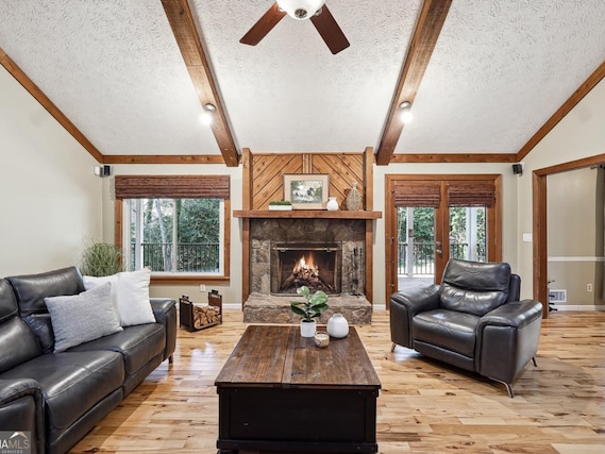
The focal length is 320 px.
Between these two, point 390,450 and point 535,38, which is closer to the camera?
point 390,450

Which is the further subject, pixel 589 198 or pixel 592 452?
pixel 589 198

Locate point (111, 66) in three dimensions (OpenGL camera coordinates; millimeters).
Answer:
(-2005, 1681, -3353)

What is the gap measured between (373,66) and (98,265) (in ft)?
14.0

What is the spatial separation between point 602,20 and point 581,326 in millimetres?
3500

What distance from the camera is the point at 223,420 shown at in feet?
5.98

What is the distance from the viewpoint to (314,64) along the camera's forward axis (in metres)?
3.34

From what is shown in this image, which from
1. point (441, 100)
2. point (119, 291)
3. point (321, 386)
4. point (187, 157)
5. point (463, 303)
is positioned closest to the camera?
point (321, 386)

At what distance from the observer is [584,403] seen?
2.38 meters

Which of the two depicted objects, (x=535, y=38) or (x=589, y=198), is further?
(x=589, y=198)

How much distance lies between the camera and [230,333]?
153 inches

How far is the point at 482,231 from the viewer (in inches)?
198

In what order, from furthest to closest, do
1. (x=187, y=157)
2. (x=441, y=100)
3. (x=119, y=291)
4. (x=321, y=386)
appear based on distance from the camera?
1. (x=187, y=157)
2. (x=441, y=100)
3. (x=119, y=291)
4. (x=321, y=386)

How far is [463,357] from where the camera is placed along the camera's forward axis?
2.74 metres

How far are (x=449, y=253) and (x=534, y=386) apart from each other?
2.54 meters

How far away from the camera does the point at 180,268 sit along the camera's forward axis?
204 inches

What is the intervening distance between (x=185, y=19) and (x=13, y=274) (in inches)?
122

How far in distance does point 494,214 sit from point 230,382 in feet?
15.6

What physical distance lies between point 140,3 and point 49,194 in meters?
2.51

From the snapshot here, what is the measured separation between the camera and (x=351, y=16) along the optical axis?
287 centimetres

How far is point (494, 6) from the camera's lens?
2.78 meters

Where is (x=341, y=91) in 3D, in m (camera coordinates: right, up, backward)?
(0.46, 1.57, -3.72)

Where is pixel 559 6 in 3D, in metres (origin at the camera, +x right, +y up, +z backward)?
(2.26, 1.93, -2.81)
